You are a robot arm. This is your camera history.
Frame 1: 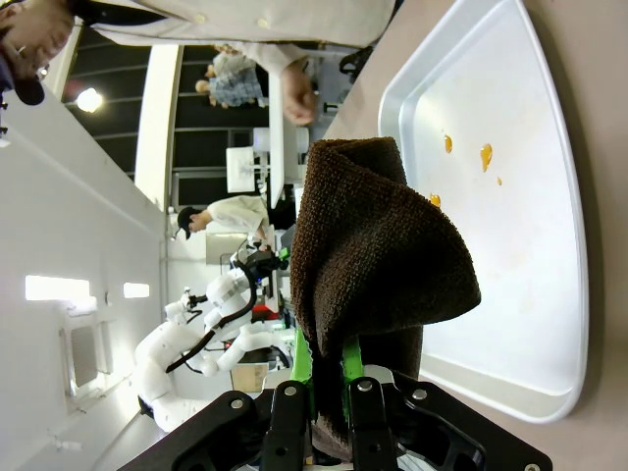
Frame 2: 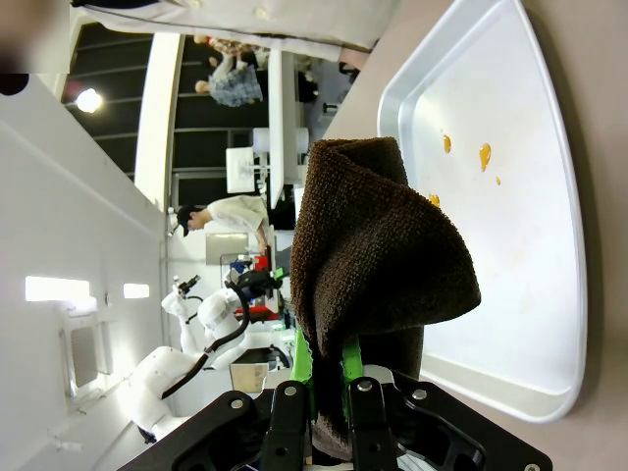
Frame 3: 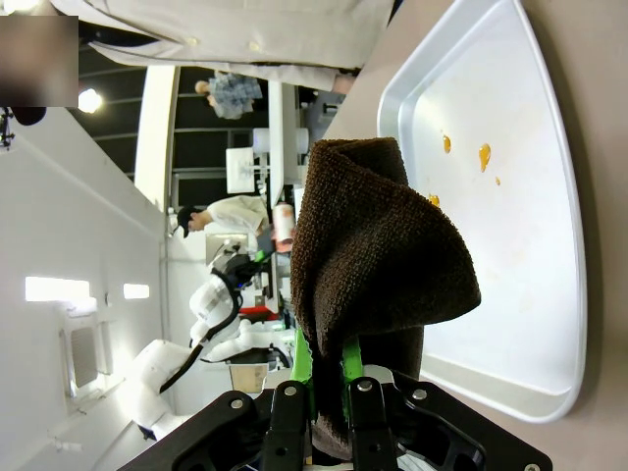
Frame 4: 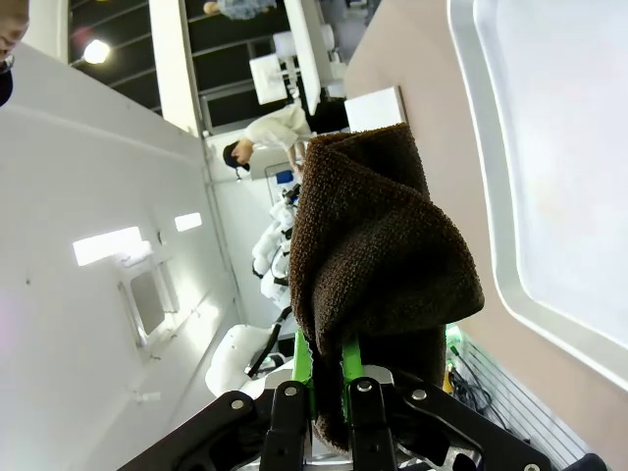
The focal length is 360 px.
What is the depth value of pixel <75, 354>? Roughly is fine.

174 cm

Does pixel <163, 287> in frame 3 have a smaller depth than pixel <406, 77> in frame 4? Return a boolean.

false

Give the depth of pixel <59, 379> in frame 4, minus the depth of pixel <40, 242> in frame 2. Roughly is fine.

-52 cm

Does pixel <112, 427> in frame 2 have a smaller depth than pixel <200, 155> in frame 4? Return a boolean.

true

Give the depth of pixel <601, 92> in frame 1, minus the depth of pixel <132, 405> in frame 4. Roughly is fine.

-197 cm

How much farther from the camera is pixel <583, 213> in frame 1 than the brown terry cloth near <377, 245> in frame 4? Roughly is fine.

7 cm

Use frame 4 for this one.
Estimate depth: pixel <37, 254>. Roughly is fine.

162 cm

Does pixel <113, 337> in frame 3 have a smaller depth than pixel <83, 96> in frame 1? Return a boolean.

true

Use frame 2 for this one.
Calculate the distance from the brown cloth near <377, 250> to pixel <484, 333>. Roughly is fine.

25 cm

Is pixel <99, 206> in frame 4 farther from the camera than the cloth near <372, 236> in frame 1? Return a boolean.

true

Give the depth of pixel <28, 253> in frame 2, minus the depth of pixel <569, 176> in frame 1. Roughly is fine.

169 cm

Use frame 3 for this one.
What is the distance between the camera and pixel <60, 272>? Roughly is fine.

232 cm

